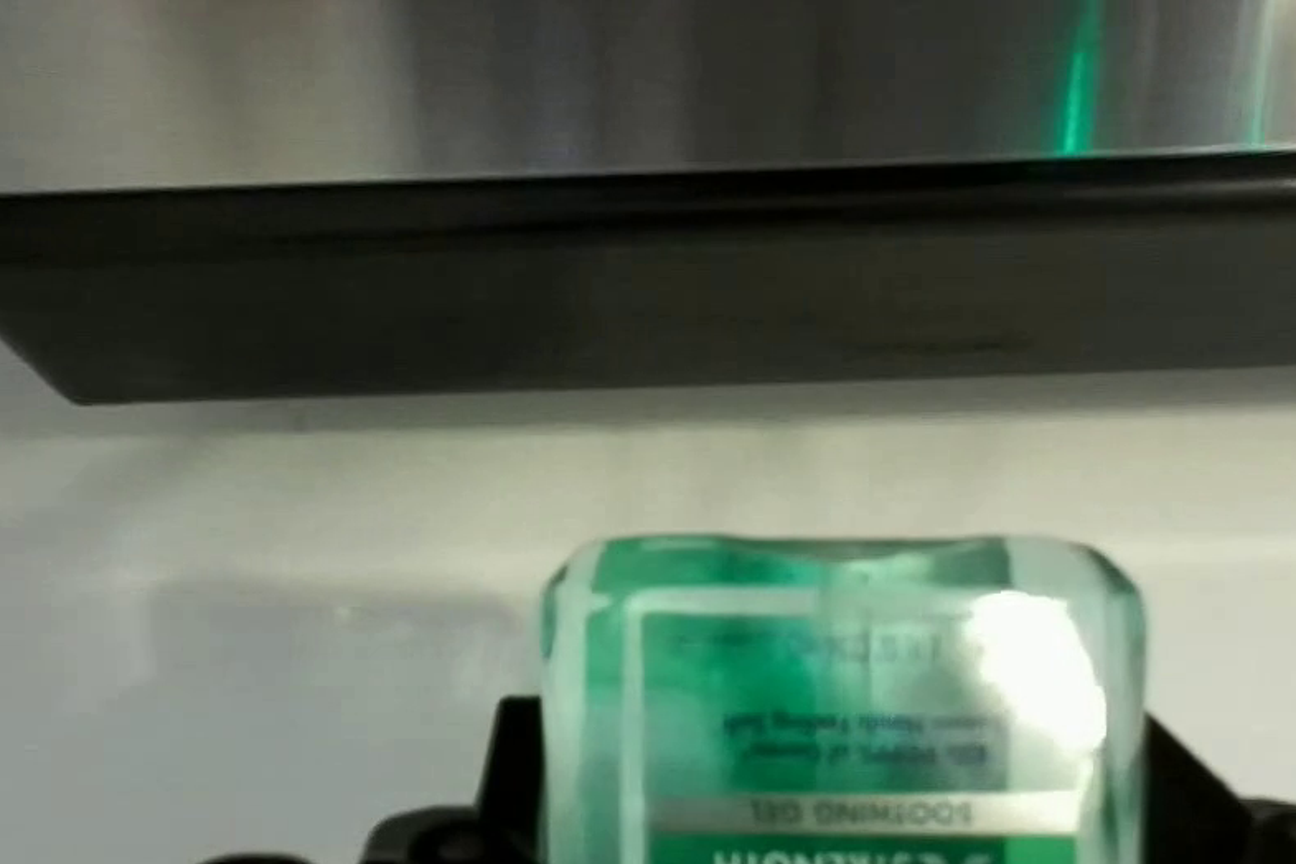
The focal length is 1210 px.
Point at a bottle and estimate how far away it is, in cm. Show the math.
Position in the image: (846, 706)
Opposite edges: (547, 781), (1142, 785)
Apparent span = sqrt((1142 - 547)**2 + (785 - 781)**2) = 595 px
Real span ~ 6.5 cm
Depth = focal length * real span / apparent span = 1210 * 6.5 / 595 = 13.2 cm
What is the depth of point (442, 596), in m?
0.290
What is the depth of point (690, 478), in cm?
29.4
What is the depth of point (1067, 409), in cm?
29.5
